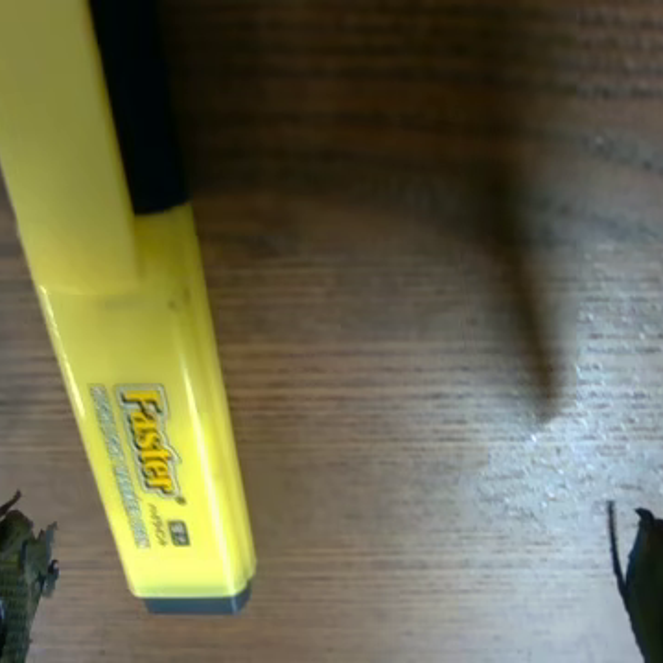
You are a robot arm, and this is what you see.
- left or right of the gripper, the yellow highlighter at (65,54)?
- Left, judging by the image.
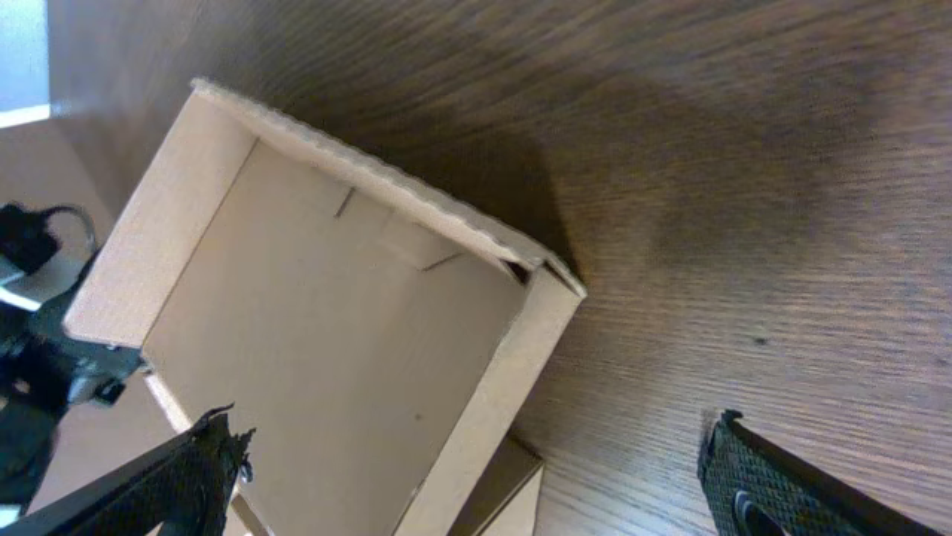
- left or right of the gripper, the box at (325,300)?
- Left, judging by the image.
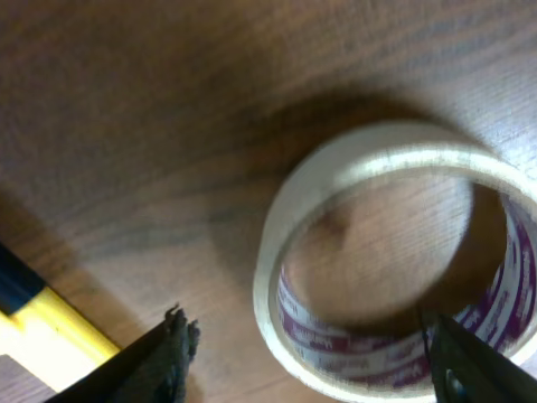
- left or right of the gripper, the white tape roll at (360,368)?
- Right, judging by the image.
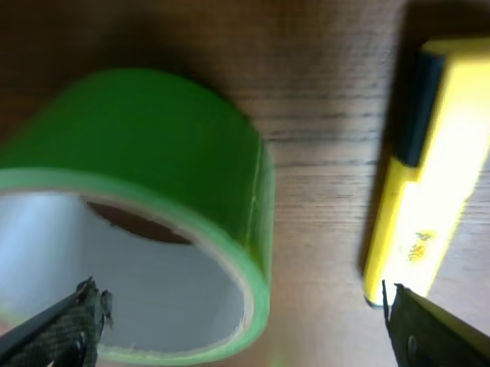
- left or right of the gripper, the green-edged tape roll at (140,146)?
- Left, judging by the image.
